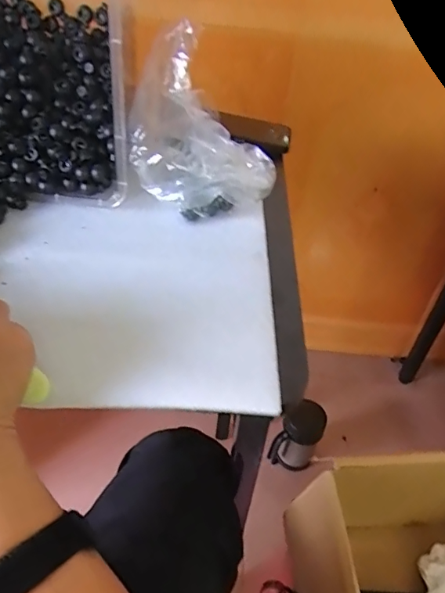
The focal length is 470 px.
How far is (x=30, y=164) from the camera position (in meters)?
0.448

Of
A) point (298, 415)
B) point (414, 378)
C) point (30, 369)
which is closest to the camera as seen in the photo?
point (30, 369)

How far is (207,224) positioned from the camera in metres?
0.456

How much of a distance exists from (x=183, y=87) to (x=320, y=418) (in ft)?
2.389

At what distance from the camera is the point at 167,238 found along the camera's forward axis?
1.404 feet

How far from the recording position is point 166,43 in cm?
49.6

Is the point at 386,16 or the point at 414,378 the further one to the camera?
the point at 414,378

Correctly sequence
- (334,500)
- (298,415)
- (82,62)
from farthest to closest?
(298,415) > (82,62) > (334,500)

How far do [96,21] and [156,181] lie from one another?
0.213m

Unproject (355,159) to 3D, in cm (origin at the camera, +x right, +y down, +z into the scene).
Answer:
(28.6, -29.6, 100.4)

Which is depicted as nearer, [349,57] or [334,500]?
[334,500]

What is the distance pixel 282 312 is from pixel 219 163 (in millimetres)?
197

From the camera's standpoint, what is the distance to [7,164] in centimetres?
43.9

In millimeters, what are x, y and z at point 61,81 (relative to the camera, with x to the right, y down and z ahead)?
(-161, -215, 466)

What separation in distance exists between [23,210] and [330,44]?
69.2 centimetres

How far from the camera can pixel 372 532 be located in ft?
1.853

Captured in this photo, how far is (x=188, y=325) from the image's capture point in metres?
0.361

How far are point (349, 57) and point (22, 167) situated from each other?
0.700 metres

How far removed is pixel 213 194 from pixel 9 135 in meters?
0.213

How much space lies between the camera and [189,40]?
49.2 centimetres

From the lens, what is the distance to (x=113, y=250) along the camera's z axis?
0.424 meters

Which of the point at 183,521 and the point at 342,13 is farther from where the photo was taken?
the point at 342,13

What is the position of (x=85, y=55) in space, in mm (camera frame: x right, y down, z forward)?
(-144, -252, 488)
